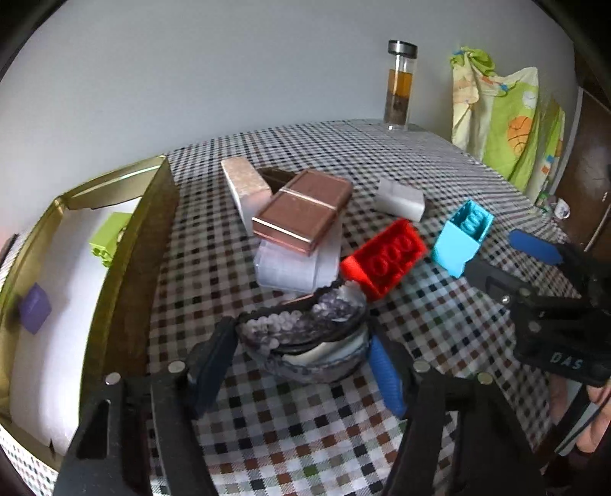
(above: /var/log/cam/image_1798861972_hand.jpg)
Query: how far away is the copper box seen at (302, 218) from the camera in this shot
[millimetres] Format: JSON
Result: {"answer_mm": 138}
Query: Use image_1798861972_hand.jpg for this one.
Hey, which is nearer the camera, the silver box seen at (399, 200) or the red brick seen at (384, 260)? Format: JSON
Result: {"answer": "red brick"}
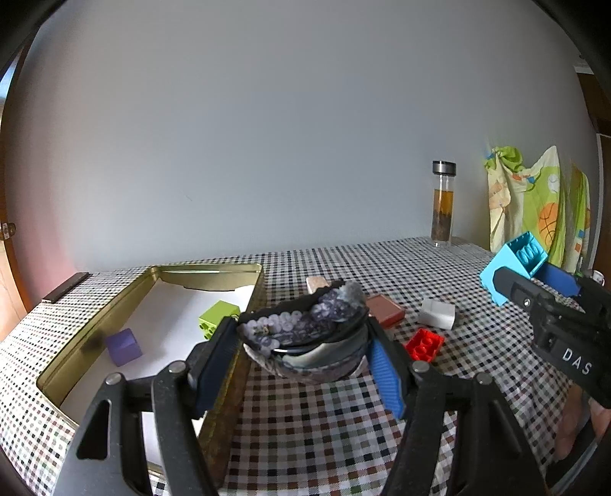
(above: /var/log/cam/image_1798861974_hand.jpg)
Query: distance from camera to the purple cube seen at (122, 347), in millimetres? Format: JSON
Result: {"answer_mm": 186}
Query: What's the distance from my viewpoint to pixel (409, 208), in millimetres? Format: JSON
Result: {"answer_mm": 544}
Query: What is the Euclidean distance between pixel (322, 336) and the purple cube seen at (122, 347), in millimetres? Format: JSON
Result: {"answer_mm": 229}
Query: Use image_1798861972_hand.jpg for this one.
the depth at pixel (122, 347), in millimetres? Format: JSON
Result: {"answer_mm": 92}
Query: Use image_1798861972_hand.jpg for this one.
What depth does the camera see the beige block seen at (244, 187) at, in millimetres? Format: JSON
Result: {"answer_mm": 165}
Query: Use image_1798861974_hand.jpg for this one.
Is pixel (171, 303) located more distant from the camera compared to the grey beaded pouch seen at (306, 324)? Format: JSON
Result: {"answer": true}
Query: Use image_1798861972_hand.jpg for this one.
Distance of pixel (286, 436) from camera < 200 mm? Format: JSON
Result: {"answer": true}
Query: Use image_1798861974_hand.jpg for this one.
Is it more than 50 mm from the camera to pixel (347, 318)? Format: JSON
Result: {"answer": true}
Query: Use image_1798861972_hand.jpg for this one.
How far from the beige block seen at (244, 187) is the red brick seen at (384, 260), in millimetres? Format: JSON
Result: {"answer_mm": 111}
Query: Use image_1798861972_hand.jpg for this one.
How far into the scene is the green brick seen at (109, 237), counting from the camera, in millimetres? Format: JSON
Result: {"answer_mm": 136}
